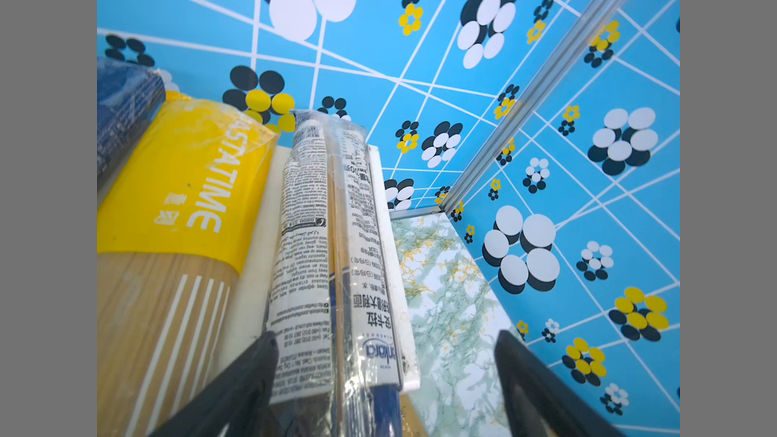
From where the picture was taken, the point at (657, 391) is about 19.1 in away.
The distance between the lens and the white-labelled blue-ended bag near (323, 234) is 6.1 in.
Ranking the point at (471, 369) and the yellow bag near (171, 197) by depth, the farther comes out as the point at (471, 369).
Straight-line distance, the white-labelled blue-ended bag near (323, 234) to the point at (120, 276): 3.6 in.
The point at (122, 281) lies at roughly 4.3 in from the camera.
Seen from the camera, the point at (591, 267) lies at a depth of 21.3 in.
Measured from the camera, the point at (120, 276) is 4.4 in away.
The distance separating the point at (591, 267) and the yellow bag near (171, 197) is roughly 27.6 in.
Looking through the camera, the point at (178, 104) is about 7.4 in away.
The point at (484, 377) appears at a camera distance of 21.5 in.
